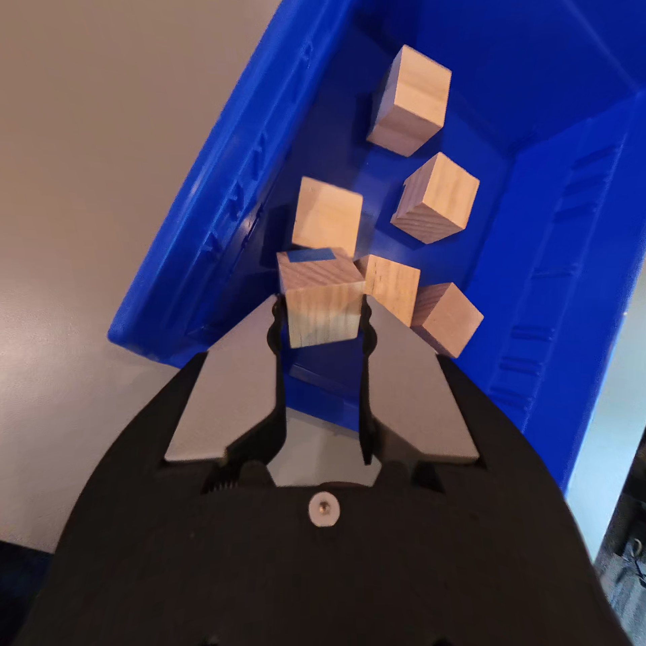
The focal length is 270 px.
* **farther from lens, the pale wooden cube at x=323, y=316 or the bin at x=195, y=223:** The pale wooden cube
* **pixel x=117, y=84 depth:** 15.8 centimetres
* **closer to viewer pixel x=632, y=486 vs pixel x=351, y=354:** Pixel x=351, y=354
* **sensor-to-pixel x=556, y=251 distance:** 19.1 centimetres
